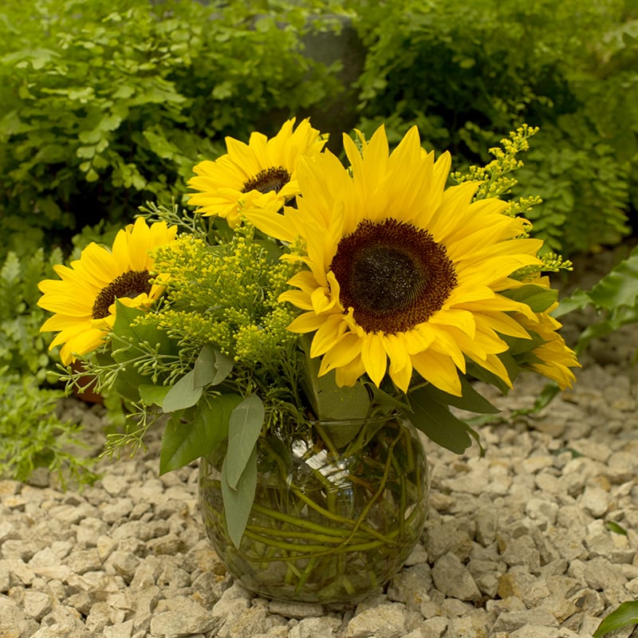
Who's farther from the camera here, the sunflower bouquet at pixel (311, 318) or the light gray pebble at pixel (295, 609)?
The light gray pebble
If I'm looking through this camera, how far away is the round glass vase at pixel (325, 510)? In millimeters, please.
Around 842 millimeters
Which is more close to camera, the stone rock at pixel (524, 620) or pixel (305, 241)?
Pixel (305, 241)
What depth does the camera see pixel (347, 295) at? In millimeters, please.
Around 762 millimeters
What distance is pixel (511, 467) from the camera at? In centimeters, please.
Around 122.9 centimeters
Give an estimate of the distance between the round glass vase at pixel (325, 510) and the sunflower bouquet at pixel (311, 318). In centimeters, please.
Around 16.4 centimeters
